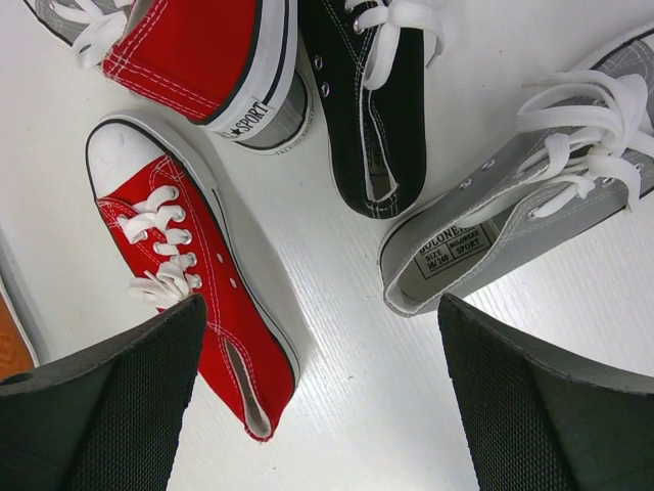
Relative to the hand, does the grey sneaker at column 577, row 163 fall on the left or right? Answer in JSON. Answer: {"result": "right"}
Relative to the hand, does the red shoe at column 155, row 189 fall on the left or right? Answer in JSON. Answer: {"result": "left"}
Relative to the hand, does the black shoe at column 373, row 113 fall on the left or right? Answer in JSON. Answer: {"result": "right"}
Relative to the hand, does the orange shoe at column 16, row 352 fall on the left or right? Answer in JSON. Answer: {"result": "left"}
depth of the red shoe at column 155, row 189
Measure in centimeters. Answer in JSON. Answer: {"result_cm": 27.3}
